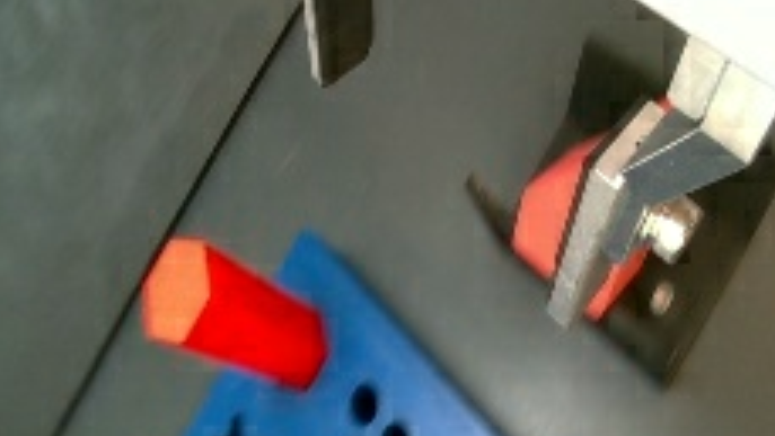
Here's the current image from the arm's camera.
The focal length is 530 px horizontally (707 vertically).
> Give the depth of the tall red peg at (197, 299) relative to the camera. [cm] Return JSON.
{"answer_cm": 23.8}
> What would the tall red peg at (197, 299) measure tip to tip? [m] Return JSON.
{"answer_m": 0.105}
